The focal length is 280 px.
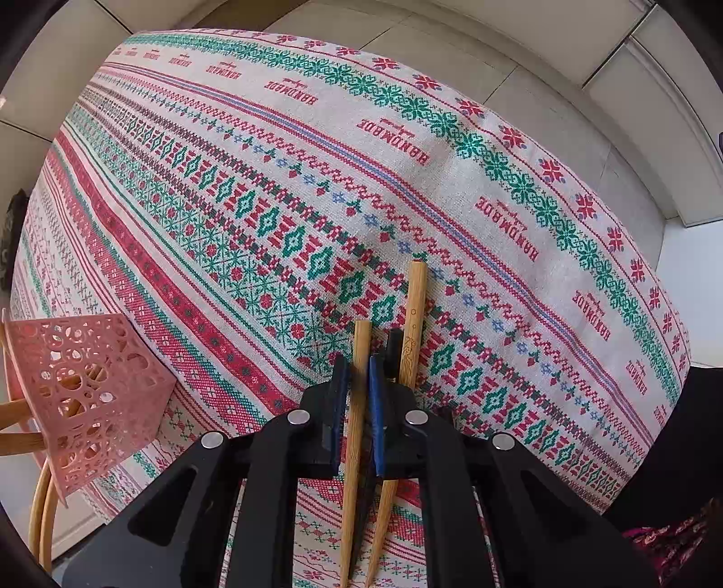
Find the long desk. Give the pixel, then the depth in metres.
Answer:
[280,190], 0.116 metres

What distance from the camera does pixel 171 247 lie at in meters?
0.122

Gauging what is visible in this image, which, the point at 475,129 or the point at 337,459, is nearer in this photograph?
the point at 337,459

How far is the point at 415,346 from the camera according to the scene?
0.362ft

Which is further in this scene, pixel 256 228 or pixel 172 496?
pixel 256 228

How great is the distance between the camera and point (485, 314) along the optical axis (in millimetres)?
112

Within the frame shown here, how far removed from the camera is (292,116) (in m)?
0.115

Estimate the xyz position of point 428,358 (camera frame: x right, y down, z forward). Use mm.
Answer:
(29, 26, 114)

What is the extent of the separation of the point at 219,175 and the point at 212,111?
48mm

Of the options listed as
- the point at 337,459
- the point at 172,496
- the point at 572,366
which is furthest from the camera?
the point at 572,366

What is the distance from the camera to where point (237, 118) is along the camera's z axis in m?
0.117

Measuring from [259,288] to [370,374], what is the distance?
6.1 centimetres

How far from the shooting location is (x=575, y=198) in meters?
0.106

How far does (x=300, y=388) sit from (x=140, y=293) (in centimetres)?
10.9

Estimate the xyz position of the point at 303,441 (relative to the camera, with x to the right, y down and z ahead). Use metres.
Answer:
(-0.017, 0.042, 0.072)

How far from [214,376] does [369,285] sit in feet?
0.290

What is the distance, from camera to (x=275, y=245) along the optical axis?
0.385 feet

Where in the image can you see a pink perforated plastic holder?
(91, 389)

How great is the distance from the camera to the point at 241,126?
117 millimetres
